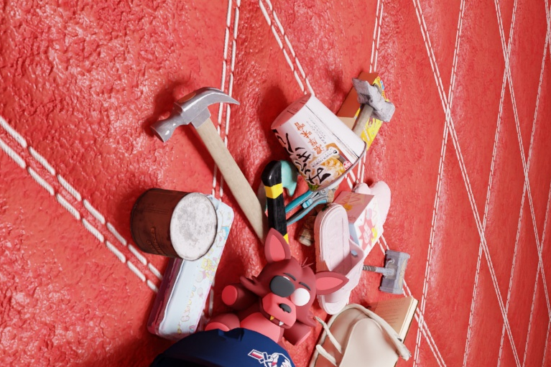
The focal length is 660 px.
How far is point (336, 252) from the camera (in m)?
1.201
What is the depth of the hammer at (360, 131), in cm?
120.0
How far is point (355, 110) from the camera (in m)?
1.278
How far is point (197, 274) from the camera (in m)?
0.928
